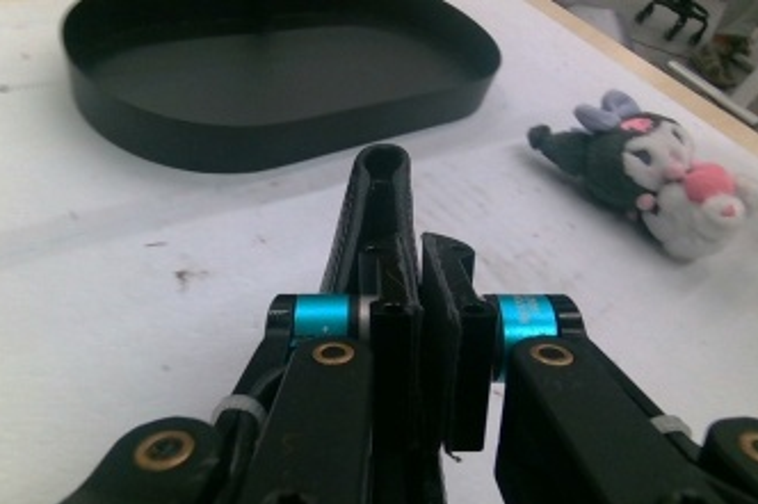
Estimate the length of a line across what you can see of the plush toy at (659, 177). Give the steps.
Real span ~ 11.3 cm
Edges: (576, 116), (732, 231)
Span in the image = sqrt((732 - 576)**2 + (231 - 116)**2) = 194 px
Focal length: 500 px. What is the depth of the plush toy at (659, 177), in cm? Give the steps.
Depth = focal length * real span / span in the image = 500 * 11.3 / 194 = 29.1 cm
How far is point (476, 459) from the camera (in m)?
0.190
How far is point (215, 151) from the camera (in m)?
0.244
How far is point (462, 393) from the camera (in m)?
0.085
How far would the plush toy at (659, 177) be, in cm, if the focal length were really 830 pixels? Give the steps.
Depth = focal length * real span / span in the image = 830 * 11.3 / 194 = 48.3 cm
